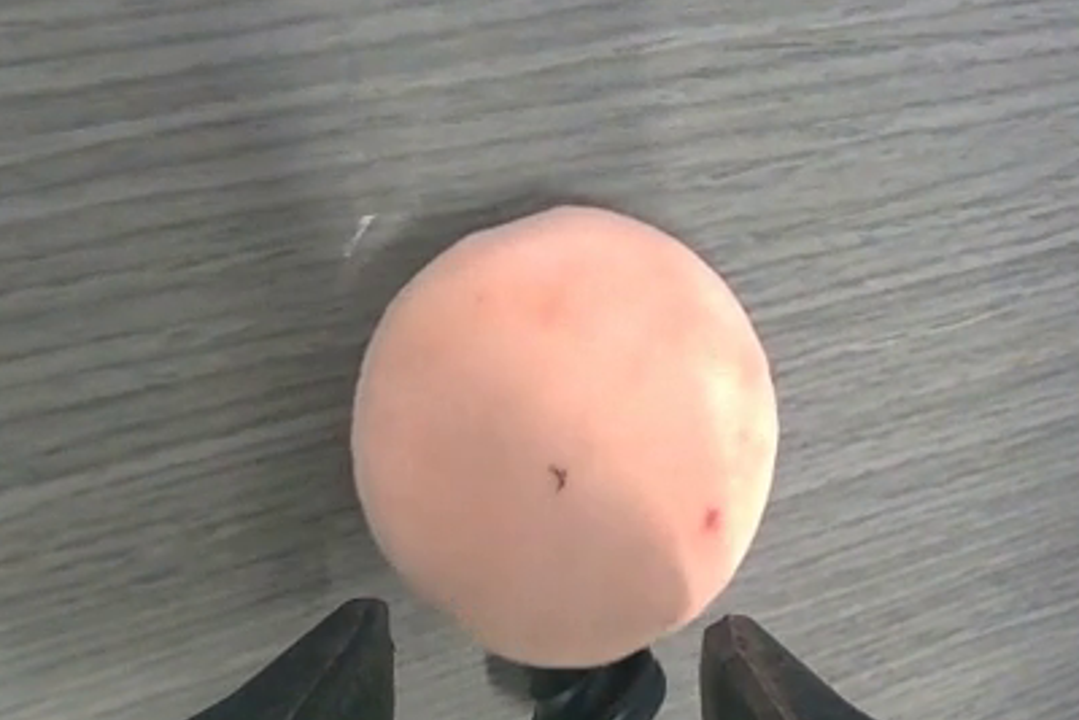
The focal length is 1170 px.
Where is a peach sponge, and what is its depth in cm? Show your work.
Position in the image: (565, 432)
Edges: (413, 279), (722, 588)
Span in pixels = sqrt((722 - 413)^2 + (588 - 279)^2) = 437 px
True span: about 6.0 cm
Distance from the camera = focal length * true span / span in pixels = 1170 * 6.0 / 437 = 16.1 cm
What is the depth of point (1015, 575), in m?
0.214
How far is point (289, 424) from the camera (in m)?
0.151
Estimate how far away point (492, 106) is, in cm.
14.8
